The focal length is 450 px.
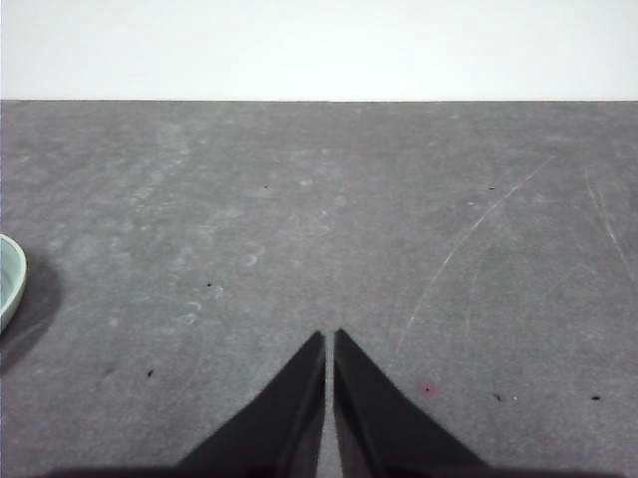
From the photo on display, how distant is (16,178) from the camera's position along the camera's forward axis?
476 mm

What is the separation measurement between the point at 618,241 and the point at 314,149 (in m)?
0.320

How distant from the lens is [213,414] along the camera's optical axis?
0.782ft

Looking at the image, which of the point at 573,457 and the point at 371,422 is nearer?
the point at 371,422

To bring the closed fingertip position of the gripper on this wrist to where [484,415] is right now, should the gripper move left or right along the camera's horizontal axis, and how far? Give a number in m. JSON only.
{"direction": "right", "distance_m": 0.081}

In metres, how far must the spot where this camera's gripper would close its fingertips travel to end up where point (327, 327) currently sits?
0.169

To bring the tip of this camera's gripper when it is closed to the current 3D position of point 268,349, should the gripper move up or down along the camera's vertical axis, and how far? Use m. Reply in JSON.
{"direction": "down", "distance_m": 0.039}

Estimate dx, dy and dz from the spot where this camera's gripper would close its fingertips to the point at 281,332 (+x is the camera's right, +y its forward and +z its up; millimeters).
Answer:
(-30, 164, -31)

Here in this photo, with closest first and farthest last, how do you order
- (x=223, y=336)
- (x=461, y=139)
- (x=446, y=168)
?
(x=223, y=336) → (x=446, y=168) → (x=461, y=139)

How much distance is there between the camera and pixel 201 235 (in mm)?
382

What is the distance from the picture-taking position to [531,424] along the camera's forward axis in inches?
9.08

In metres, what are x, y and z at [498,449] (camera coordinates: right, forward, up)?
(0.084, 0.220, -0.103)

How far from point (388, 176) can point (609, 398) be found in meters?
0.287

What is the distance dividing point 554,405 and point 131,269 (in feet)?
0.972

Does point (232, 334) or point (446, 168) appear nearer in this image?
point (232, 334)

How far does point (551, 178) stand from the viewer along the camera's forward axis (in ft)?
1.516

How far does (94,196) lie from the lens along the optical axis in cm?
44.3

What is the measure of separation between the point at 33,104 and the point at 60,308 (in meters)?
0.525

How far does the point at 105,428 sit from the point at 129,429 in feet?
0.042

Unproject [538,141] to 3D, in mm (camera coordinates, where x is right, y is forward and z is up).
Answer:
(256, 545, 116)

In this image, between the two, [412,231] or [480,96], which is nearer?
[412,231]

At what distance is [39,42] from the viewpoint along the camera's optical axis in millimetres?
653

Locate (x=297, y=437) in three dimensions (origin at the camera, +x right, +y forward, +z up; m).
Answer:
(-0.005, 0.078, -0.035)

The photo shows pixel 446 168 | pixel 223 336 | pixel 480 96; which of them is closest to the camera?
pixel 223 336

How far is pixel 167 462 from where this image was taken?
0.711ft

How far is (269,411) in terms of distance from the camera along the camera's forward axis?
0.266ft

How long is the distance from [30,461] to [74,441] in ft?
0.067
